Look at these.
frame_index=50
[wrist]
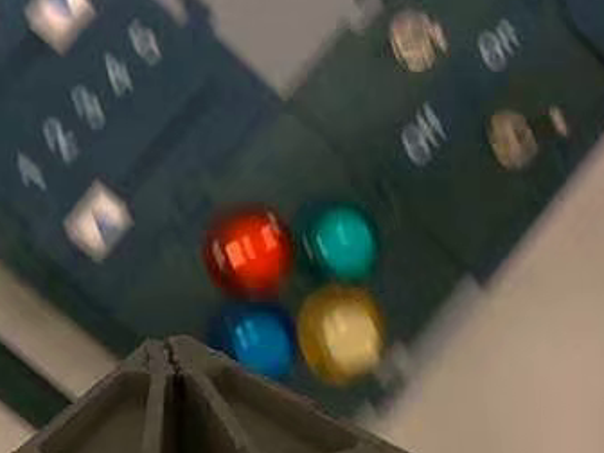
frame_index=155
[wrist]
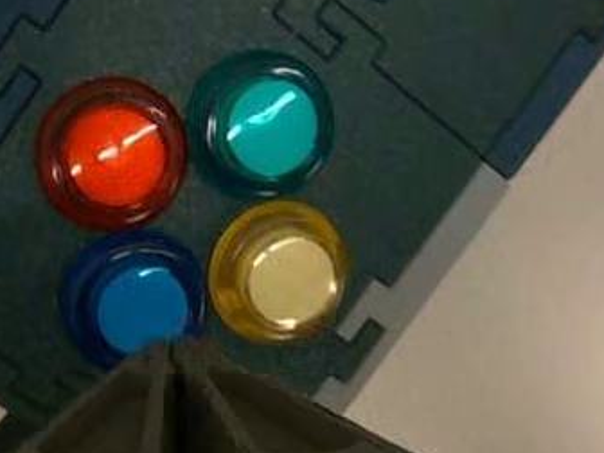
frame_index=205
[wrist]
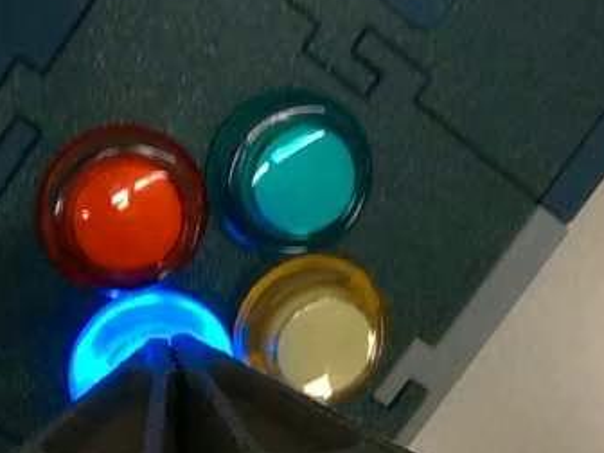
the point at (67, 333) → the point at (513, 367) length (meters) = 0.191
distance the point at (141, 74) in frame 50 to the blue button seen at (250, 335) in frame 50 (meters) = 0.098
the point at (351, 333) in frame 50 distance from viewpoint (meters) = 0.288
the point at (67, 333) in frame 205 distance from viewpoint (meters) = 0.146
